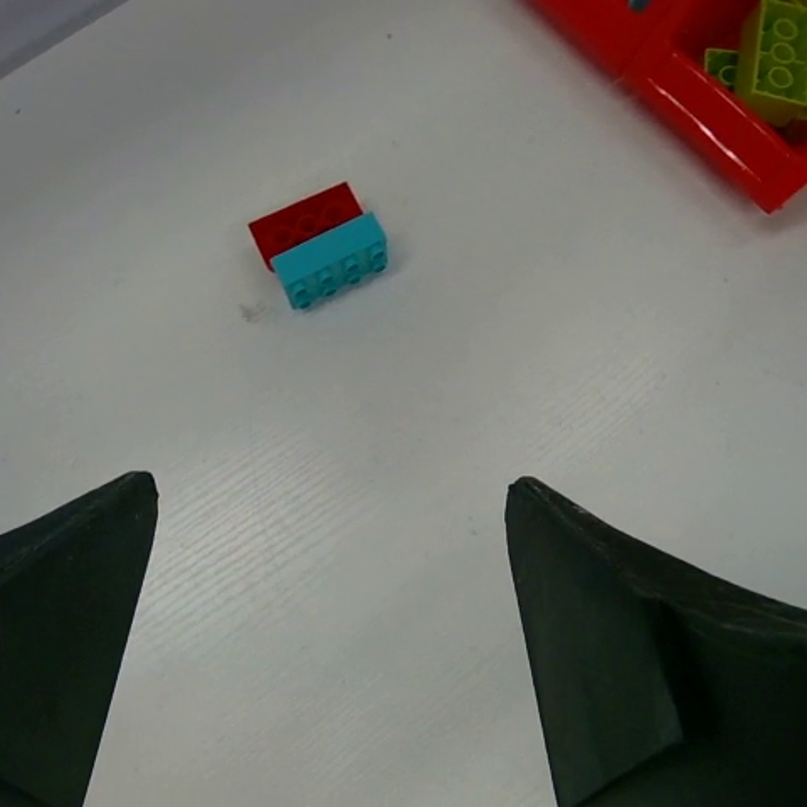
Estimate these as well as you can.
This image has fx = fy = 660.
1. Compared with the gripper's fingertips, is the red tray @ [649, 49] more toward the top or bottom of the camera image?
top
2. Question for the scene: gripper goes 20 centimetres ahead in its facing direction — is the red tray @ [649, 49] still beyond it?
yes
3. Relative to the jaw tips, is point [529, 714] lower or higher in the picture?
lower
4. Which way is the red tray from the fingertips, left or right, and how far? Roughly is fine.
right 17 centimetres
